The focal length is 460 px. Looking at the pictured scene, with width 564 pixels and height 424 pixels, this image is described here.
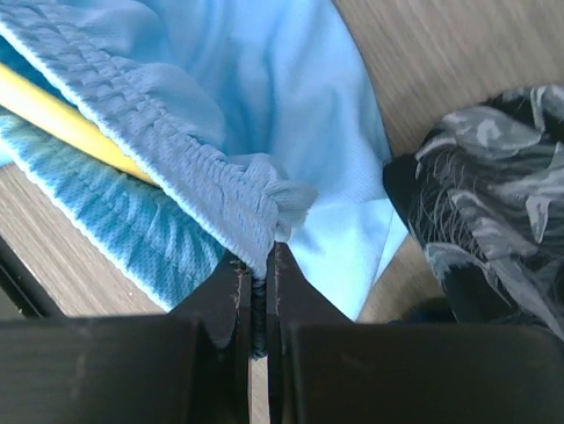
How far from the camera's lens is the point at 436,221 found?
0.199m

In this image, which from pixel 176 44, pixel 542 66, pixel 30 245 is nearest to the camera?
pixel 176 44

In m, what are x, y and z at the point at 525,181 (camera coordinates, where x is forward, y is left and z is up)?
(0.254, -0.135, 0.017)

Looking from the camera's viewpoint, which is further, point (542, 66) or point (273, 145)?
point (542, 66)

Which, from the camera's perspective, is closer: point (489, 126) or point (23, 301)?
point (489, 126)

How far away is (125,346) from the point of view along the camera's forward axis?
0.036m

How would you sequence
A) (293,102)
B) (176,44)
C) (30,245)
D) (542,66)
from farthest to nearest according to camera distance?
1. (30,245)
2. (542,66)
3. (293,102)
4. (176,44)

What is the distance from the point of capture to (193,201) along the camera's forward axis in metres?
0.116

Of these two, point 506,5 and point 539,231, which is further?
point 506,5

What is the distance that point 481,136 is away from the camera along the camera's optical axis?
268 millimetres

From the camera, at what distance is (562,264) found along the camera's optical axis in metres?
0.229

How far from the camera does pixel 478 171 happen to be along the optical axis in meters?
0.244

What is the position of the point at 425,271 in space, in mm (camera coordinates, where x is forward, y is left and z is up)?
(321, -100, -41)

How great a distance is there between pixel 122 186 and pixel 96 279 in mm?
241

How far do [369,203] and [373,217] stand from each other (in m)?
0.012

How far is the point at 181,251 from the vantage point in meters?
0.133

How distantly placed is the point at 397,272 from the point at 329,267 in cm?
4.8

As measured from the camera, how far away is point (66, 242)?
13.18 inches

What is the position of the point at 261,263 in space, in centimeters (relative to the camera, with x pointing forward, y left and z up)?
(11.7, 0.5, -1.3)

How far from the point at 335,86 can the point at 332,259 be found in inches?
4.74

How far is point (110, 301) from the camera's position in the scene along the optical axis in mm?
347

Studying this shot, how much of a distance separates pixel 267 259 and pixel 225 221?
1.5cm
